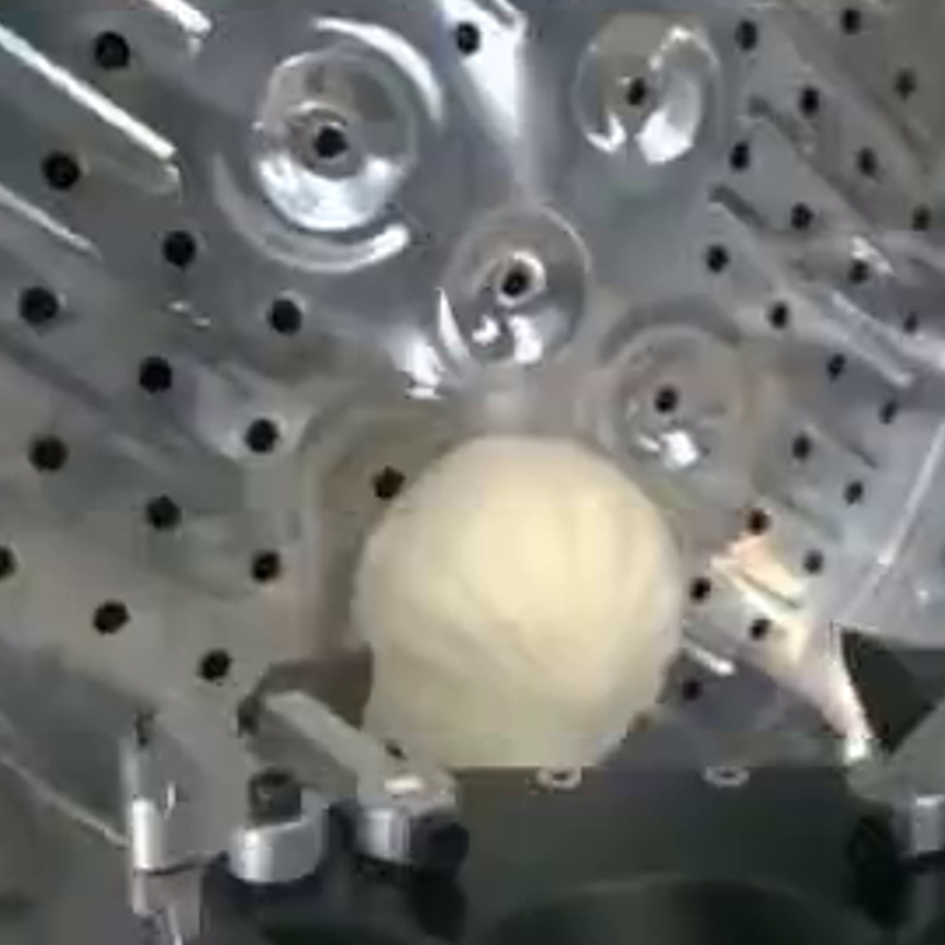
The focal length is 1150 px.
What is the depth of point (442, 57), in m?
0.232
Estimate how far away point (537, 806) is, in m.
0.128
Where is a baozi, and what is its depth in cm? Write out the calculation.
Position in the image: (509, 596)
Edges: (351, 602), (687, 602)
Size in the image = 687 - 351 = 336 px
True size: about 7.1 cm
Depth = focal length * true size / size in the image = 1150 * 7.1 / 336 = 24.3 cm
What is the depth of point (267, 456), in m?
0.234
